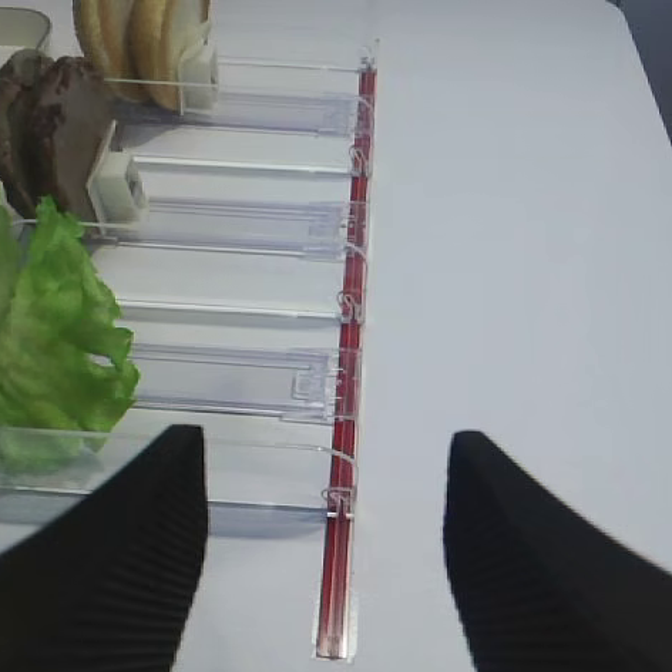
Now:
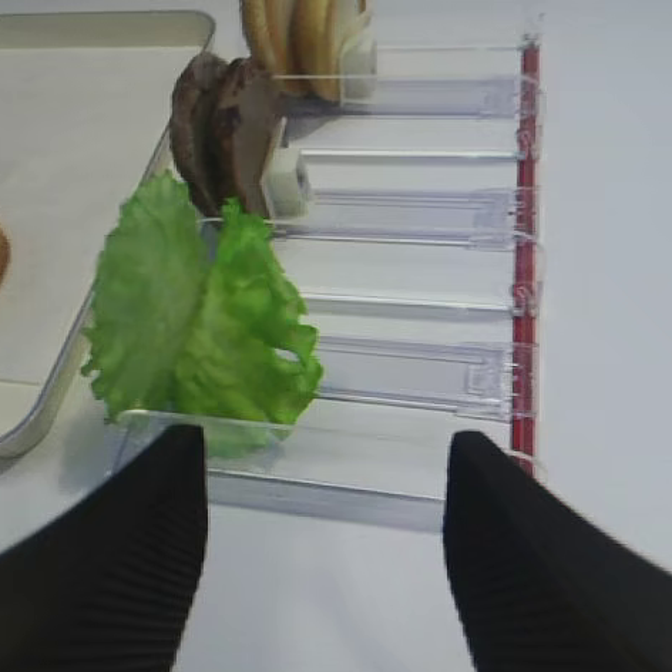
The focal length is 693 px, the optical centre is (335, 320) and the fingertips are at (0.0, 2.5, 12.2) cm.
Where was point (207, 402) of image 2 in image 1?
[13, 412]
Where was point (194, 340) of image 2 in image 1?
[0, 347]
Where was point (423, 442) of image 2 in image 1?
[249, 448]
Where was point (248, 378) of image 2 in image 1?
[59, 385]
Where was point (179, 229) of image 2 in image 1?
out of view
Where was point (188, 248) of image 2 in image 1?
out of view
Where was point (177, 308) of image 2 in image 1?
out of view
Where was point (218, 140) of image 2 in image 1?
[37, 138]
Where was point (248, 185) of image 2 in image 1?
[71, 188]
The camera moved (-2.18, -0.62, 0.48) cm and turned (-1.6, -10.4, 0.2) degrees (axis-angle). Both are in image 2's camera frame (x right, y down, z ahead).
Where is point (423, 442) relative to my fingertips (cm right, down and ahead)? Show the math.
Same point in image 1: (249, 448)
Lens distortion: small
With the camera's turn undone = (249, 448) rotated by (1.6, 10.4, -0.2) degrees = (376, 427)
Disparity in x = 376 - 423 = -47 px
Pixels from centre = 376 - 335 = 41 px
Depth = (focal length * move right - pixels from centre * move ahead) / disparity = (693 * (-2.18) - 41 * 0.48) / (-47) = (-1510.74 - 19.68) / (-47) = -1530.42 / (-47) = 32.6 cm
Right of the camera = (x - centre x) * depth / focal length = (423 - 335) * 32.6 / 693 = 4.1 cm
Down from the camera = (y - centre y) * depth / focal length = (442 - 320) * 32.6 / 693 = 5.7 cm
From the fingertips = (right, down, depth) - fingertips = (4.1, 5.7, 32.6) - (0.0, 2.5, 12.2) = (4.1, 3.2, 20.4) cm
Between the fingers? no
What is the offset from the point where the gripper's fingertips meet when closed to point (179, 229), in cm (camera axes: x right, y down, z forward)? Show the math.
Same point in image 1: out of view, so can't triangulate
Estimated depth ≈ 29.8 cm
Right of the camera = (x - centre x) * depth / focal length = (179 - 335) * 29.8 / 693 = -6.7 cm
Down from the camera = (y - centre y) * depth / focal length = (229 - 320) * 29.8 / 693 = -3.9 cm
From the fingertips = (right, down, depth) - fingertips = (-6.7, -3.9, 29.8) - (0.0, 2.5, 12.2) = (-6.7, -6.4, 17.6) cm
Between the fingers? no
